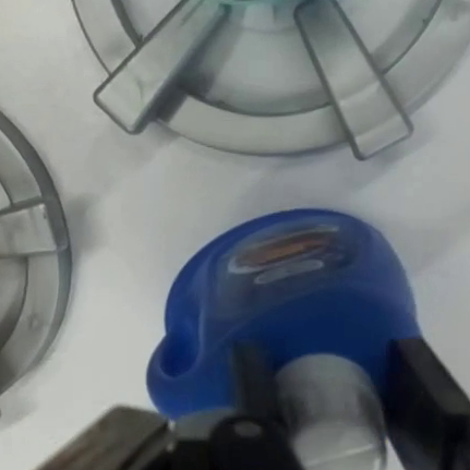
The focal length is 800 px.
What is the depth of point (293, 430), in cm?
12.6
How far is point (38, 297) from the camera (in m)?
0.287
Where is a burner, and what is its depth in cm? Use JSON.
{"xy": [300, 71], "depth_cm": 25.3}
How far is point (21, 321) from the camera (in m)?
0.292
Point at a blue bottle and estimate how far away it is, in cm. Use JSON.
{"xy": [296, 284], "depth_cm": 18.4}
